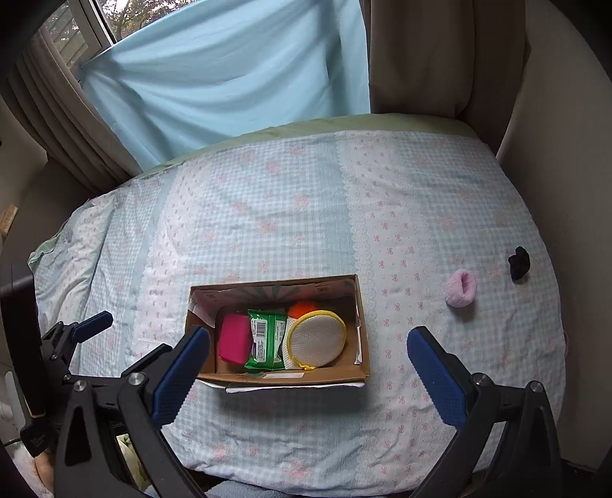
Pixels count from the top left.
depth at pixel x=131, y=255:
0.642 m.
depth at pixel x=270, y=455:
0.345 m.
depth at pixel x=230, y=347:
0.414 m.
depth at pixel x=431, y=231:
0.481 m.
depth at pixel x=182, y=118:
0.859 m.
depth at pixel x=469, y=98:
0.528 m.
